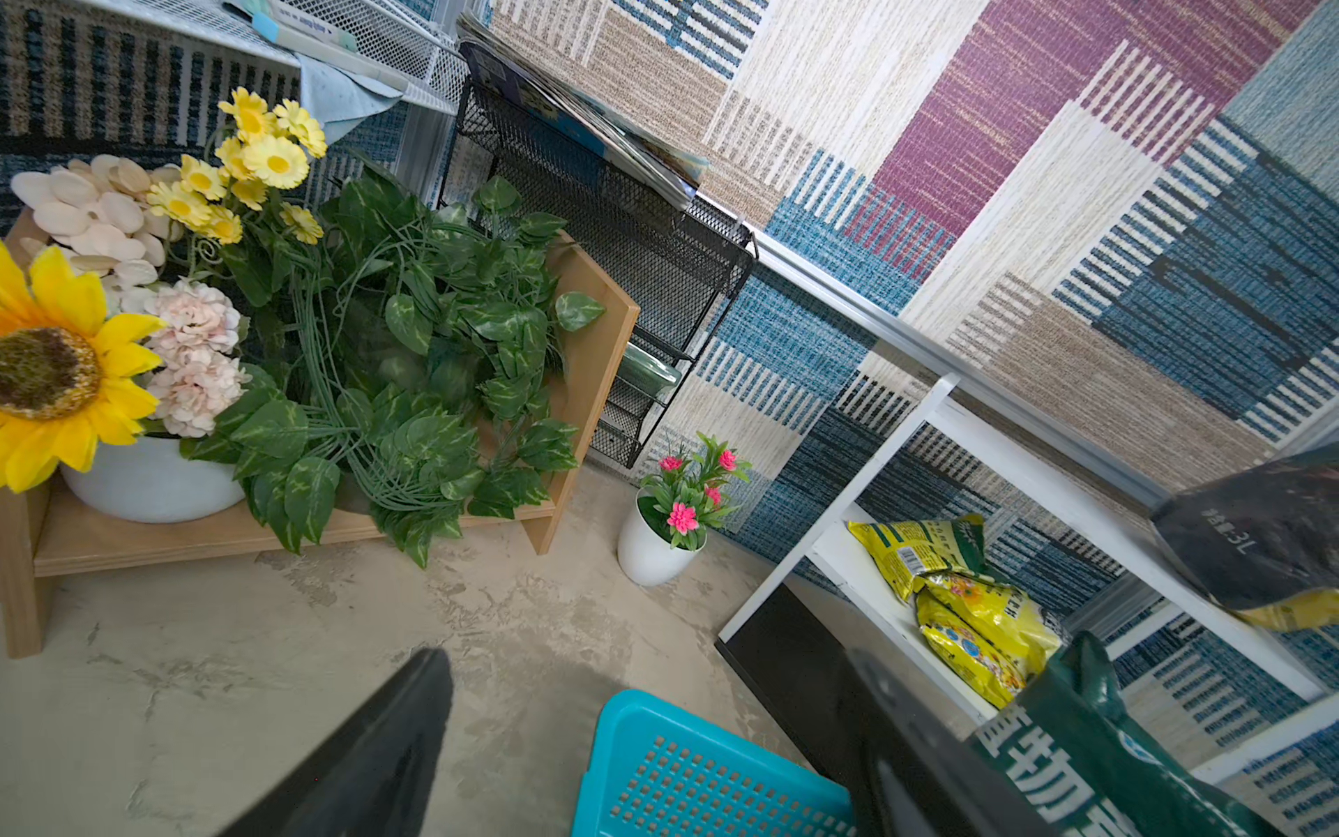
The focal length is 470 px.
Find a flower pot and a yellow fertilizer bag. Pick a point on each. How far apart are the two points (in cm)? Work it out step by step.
Flower pot: at (653, 562), depth ≈ 55.0 cm
Yellow fertilizer bag: at (913, 547), depth ≈ 49.6 cm
Offset in the image plane ≈ 27.8 cm
Depth offset = 55.0 - 49.6 = 5.4 cm
Distance = √(offset in the image plane² + depth offset²) = √(27.8² + 5.4²) = 28.3 cm
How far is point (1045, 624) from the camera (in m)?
0.429
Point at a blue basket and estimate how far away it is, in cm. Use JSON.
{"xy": [676, 777], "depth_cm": 33.7}
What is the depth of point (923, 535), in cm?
51.6
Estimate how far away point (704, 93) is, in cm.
56.3
